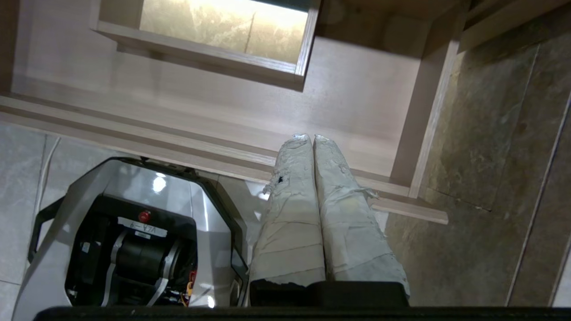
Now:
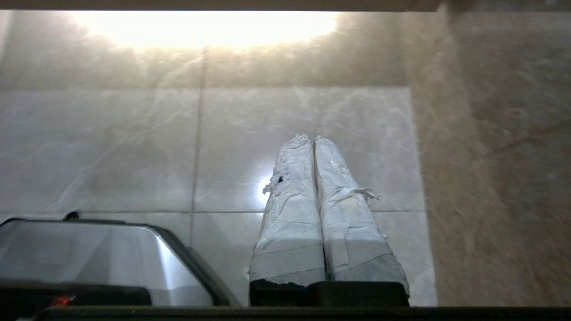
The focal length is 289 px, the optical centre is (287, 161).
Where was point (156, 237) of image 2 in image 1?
[201, 189]
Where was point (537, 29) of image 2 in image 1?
[489, 132]
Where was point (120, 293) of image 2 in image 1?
[177, 217]
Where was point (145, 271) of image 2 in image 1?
[192, 208]
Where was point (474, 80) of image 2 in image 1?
[450, 132]
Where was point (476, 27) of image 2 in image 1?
[468, 94]
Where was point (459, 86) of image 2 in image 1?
[442, 128]
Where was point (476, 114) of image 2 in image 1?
[440, 157]
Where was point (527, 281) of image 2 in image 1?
[417, 269]
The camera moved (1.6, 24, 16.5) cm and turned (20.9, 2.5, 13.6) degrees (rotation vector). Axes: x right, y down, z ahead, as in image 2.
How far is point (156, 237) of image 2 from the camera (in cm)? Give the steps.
Same point in image 1: (201, 189)
Lens distortion: small
Corrected for the turn = (201, 189) rotated by (-20.9, -2.5, -13.6) degrees = (199, 330)
Parallax in y = 330 - 237 = 93 px
Pixels from centre = 330 - 161 = 169 px
Depth = (focal length * move down - pixels from centre * move ahead) / parallax = (289 * 24 - 169 * 16.5) / 93 = (6936 - 2788.5) / 93 = 4147.5 / 93 = 44.6 cm
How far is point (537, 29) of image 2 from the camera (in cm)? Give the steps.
Same point in image 1: (489, 132)
Lens distortion: small
Corrected for the turn = (489, 132) rotated by (-20.9, -2.5, -13.6) degrees = (471, 193)
Parallax in y = 193 - 29 = 164 px
Pixels from centre = 193 - 161 = 32 px
Depth = (focal length * move down - pixels from centre * move ahead) / parallax = (289 * 24 - 32 * 16.5) / 164 = (6936 - 528) / 164 = 6408 / 164 = 39.1 cm
